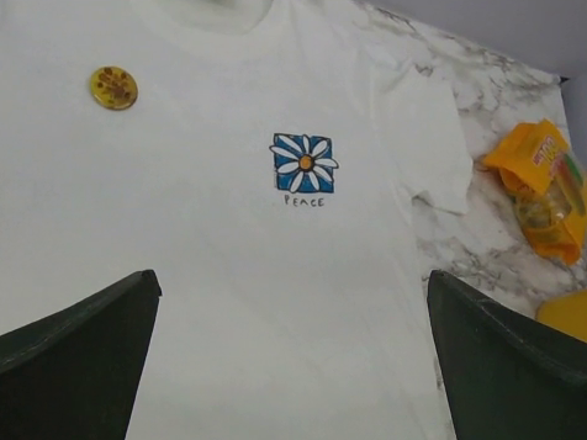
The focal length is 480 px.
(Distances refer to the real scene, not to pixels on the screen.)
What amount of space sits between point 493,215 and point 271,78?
1.213ft

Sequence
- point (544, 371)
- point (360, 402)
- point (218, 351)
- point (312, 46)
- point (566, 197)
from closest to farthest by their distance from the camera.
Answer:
point (544, 371) < point (218, 351) < point (360, 402) < point (312, 46) < point (566, 197)

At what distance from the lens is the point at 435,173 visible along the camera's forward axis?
2.131 feet

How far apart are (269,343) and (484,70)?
1.858 ft

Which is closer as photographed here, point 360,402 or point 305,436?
point 305,436

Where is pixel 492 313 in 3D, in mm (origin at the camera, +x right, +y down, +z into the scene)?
(45, 21, 107)

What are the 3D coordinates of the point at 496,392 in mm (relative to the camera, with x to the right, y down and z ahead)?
(41, 35, 96)

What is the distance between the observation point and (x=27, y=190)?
0.42 meters

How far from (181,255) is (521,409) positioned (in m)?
0.41

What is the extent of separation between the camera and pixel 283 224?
0.52 m

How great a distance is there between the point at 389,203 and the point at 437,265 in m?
0.10

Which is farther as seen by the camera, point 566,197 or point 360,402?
point 566,197

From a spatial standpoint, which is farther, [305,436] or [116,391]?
[305,436]

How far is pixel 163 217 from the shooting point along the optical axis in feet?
1.53

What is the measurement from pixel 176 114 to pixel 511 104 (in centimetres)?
55.2

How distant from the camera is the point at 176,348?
1.437ft

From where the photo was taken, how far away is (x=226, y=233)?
1.604ft

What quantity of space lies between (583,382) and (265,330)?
426 millimetres

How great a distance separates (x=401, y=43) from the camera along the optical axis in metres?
0.69

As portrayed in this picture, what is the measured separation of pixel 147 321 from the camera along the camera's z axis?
0.468 ft

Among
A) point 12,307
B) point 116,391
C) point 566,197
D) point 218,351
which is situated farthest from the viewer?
point 566,197

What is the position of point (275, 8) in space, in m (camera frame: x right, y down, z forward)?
(-0.022, -0.263, 0.599)

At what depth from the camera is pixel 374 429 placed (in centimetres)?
50.4
